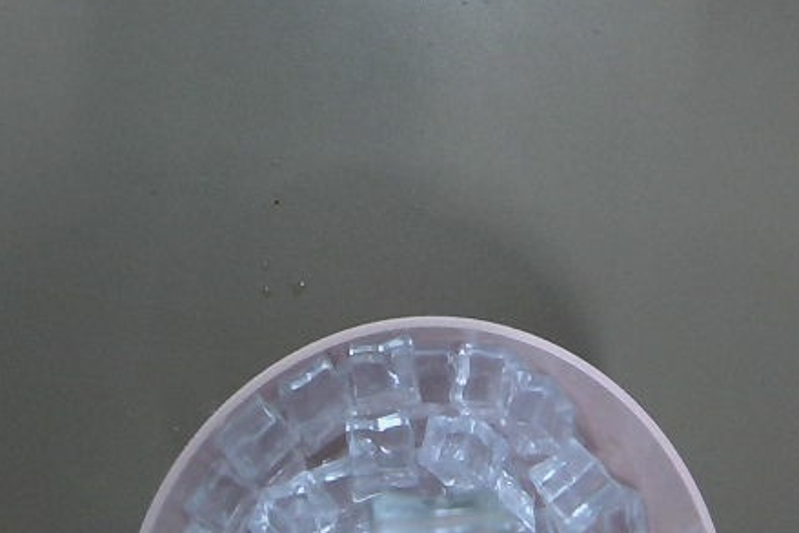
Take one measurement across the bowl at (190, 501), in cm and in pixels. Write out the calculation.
True size ≈ 16.4 cm
Edges: (182, 454), (676, 454)
Size in the image = 676 − 182 = 494 px
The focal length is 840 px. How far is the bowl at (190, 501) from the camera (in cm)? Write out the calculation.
Depth = focal length × true size ÷ size in the image = 840 × 16.4 ÷ 494 = 27.9 cm
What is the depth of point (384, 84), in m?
0.392
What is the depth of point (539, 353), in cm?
28.9
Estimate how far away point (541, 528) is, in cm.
31.1
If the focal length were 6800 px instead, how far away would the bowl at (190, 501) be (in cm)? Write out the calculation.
Depth = focal length × true size ÷ size in the image = 6800 × 16.4 ÷ 494 = 225.7 cm
